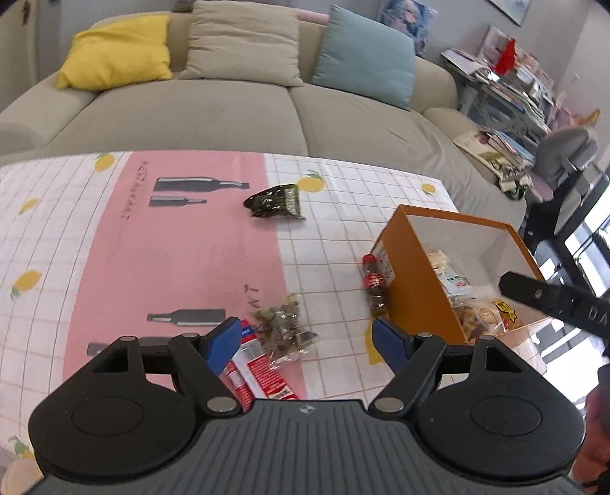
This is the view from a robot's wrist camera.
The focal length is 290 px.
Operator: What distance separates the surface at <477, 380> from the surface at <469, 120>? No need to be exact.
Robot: I'd say 156 cm.
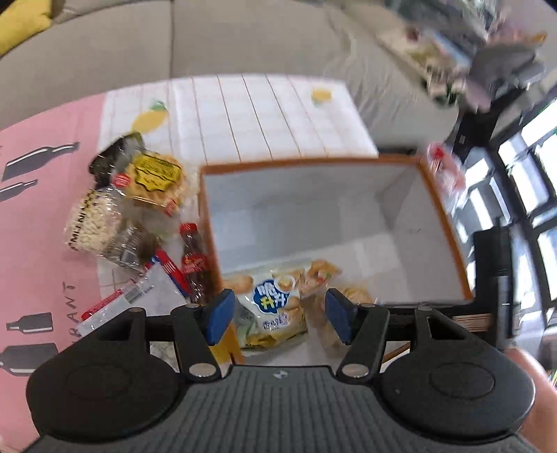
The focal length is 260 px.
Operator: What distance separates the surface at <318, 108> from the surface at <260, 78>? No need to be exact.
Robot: I'd say 13 cm.
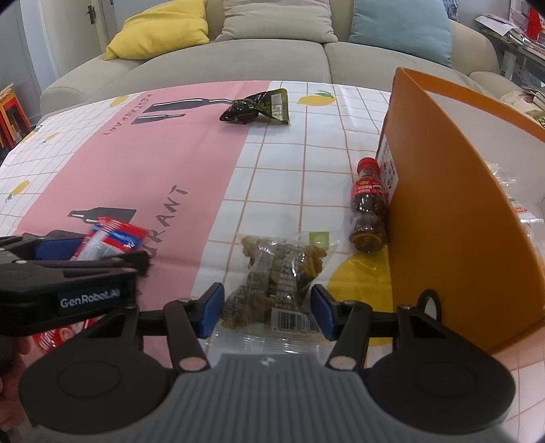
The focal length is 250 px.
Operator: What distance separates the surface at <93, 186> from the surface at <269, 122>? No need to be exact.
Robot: I'd say 24 cm.
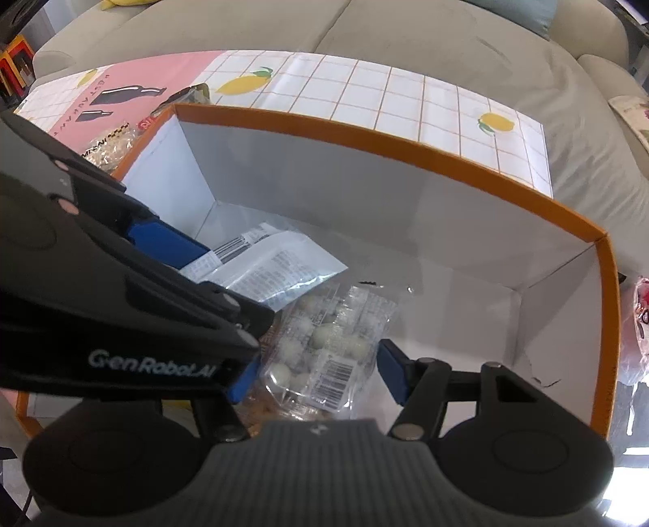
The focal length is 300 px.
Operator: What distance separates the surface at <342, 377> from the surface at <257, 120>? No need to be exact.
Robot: I'd say 14 cm.
